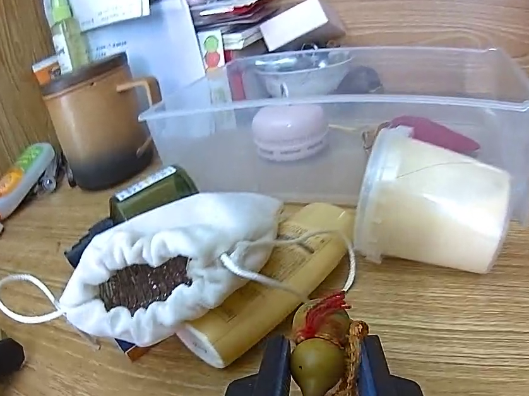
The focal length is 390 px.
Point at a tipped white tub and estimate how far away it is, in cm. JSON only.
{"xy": [433, 206], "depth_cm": 16.1}
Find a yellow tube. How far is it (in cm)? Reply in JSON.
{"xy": [262, 301], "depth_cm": 16.1}
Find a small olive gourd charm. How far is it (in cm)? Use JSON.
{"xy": [317, 364], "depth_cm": 10.6}
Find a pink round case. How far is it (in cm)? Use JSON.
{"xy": [289, 130], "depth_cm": 22.0}
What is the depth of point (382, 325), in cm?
17.3
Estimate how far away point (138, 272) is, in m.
0.14
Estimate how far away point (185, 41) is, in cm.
33.4
